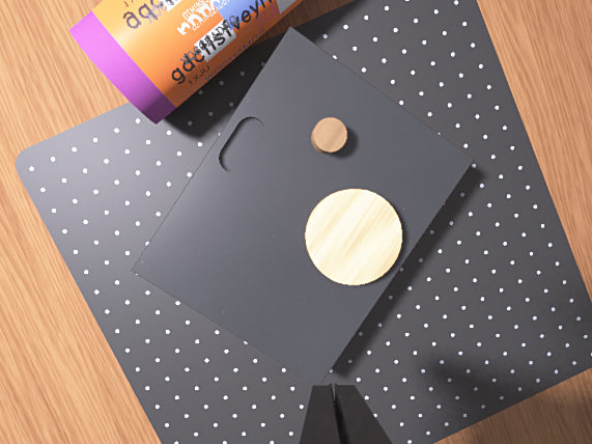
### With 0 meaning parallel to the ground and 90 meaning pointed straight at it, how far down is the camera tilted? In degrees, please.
85

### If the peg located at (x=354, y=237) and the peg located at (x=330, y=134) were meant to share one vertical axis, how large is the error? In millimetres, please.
58

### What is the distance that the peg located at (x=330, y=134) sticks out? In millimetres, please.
13

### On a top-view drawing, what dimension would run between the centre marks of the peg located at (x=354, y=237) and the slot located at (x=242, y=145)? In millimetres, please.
81

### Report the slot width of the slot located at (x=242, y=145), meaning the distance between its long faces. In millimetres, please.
16

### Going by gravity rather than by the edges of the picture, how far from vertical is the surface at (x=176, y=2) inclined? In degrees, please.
83

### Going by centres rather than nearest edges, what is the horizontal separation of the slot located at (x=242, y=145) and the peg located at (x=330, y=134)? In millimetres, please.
48

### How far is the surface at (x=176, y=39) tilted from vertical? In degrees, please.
60

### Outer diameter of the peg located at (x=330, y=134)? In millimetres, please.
18

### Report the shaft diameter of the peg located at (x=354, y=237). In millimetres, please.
54

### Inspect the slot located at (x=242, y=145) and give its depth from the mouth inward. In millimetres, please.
4

